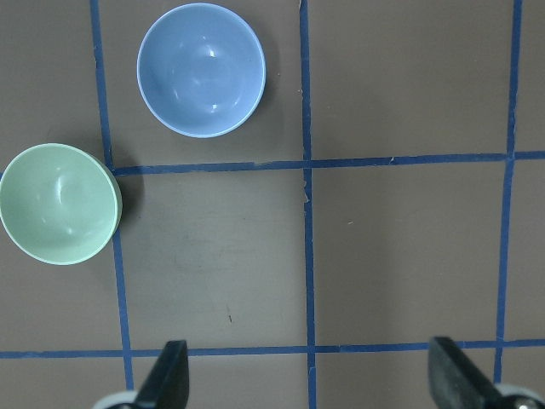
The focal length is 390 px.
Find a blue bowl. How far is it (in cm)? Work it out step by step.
Location: (202, 69)
Opposite edges: (137, 70), (266, 70)
Apparent size = 266 - 137 = 129 px
Physical size ~ 13.5 cm
Distance from the camera = focal length * physical size / apparent size = 390 * 13.5 / 129 = 40.8 cm
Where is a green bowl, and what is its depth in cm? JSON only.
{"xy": [58, 203], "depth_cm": 47.8}
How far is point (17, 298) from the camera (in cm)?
51.1
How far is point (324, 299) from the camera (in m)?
0.500
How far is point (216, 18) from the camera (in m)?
0.413
